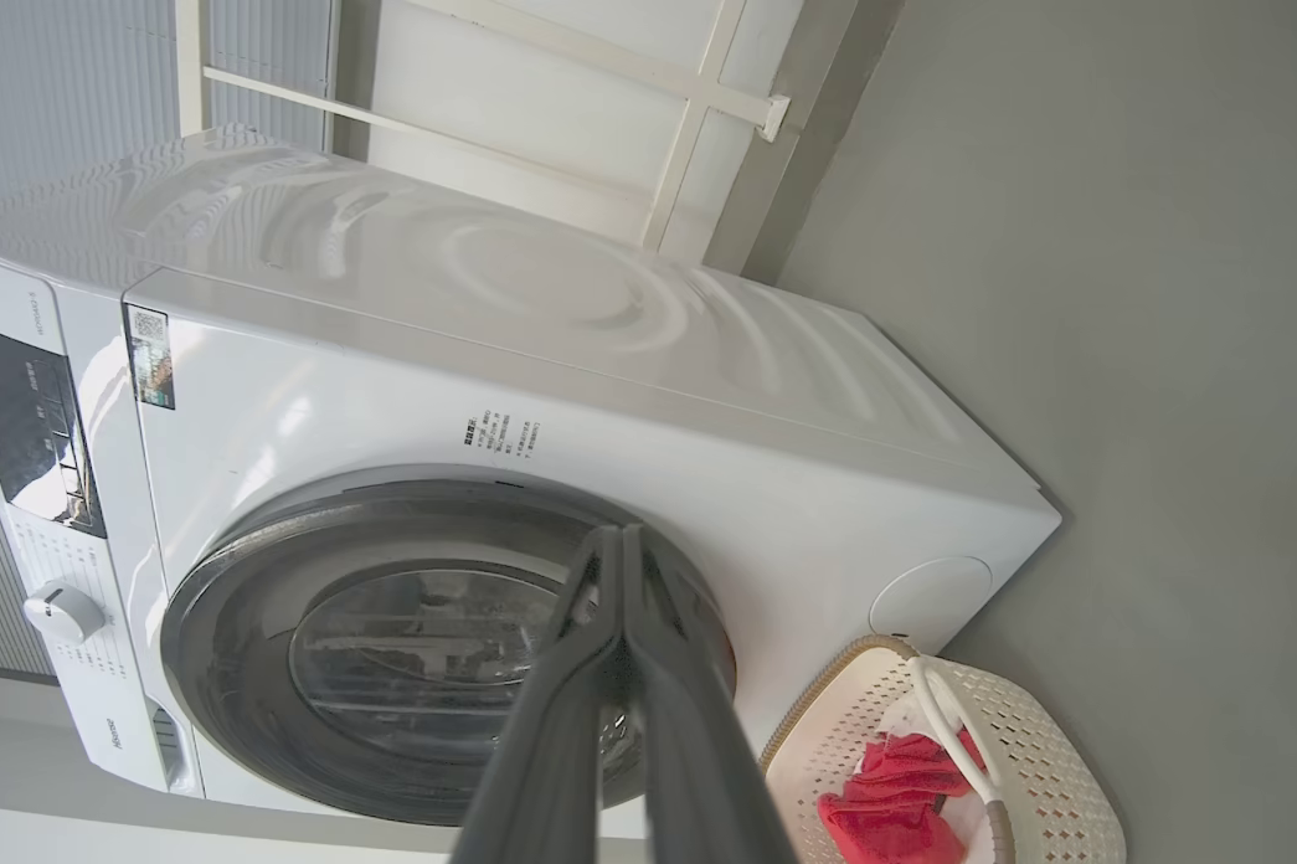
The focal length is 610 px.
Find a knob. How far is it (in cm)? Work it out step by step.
Pixel: (63, 615)
Edge pixels: (39, 589), (88, 637)
Apparent span = sqrt((88 - 39)^2 + (637 - 589)^2) = 69 px
True span: about 5.0 cm
Distance = focal length * true span / apparent span = 610 * 5.0 / 69 = 44.2 cm
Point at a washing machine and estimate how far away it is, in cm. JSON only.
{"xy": [678, 410], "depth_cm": 44.7}
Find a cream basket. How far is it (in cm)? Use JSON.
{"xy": [1063, 796], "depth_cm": 39.4}
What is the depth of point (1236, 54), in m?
0.427
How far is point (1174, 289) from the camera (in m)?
0.456
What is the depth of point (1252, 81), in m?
0.413
